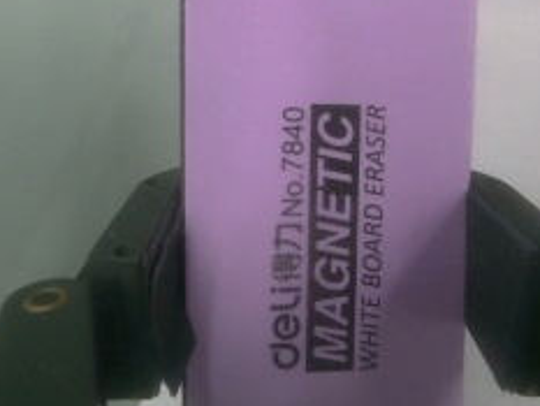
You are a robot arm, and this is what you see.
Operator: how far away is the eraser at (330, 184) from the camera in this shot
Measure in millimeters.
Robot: 84
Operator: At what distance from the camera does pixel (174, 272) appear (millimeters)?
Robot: 80
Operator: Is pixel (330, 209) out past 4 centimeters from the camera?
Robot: yep
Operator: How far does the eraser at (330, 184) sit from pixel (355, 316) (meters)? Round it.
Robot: 0.02
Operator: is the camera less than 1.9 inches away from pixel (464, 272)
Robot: nope
